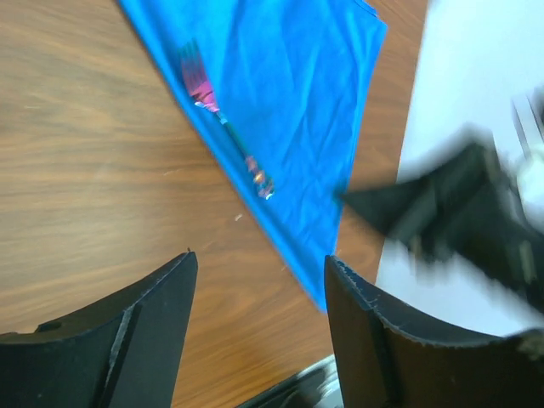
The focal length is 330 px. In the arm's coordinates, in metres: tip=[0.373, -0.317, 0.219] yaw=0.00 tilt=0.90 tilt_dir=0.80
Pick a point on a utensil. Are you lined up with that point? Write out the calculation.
Utensil: at (197, 82)
Spot straight below the gripper: (113, 191)
Gap right in the picture ≈ 0.084 m
Gap up in the picture ≈ 0.098 m
Picture right, in the arm's axes = (cos(yaw), sin(yaw)) = (cos(0.00), sin(0.00)) = (1.000, 0.000)
Picture up, in the arm's axes = (-sin(yaw), cos(yaw)) = (0.000, 1.000)
Move = gap right × picture right + gap up × picture up = 0.084 × (1.000, 0.000) + 0.098 × (0.000, 1.000) = (0.084, 0.098) m
Goal = tip + move = (0.373, -0.317) + (0.084, 0.098) = (0.457, -0.219) m
Distance to move = √(0.084² + 0.098²) = 0.129 m
Lined up (within 0.02 m)? 0.129 ≥ 0.02, so no
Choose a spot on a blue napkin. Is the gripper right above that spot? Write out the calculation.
Blue napkin: at (290, 63)
Spot straight below the gripper: (113, 191)
Gap right in the picture ≈ 0.210 m
Gap up in the picture ≈ 0.131 m
Picture right, in the arm's axes = (cos(yaw), sin(yaw)) = (cos(0.00), sin(0.00)) = (1.000, 0.000)
Picture up, in the arm's axes = (-sin(yaw), cos(yaw)) = (0.000, 1.000)
Move = gap right × picture right + gap up × picture up = 0.210 × (1.000, 0.000) + 0.131 × (0.000, 1.000) = (0.210, 0.131) m
Goal = tip + move = (0.373, -0.317) + (0.210, 0.131) = (0.583, -0.186) m
Distance to move = √(0.210² + 0.131²) = 0.248 m
Lined up (within 0.02 m)? 0.248 ≥ 0.02, so no
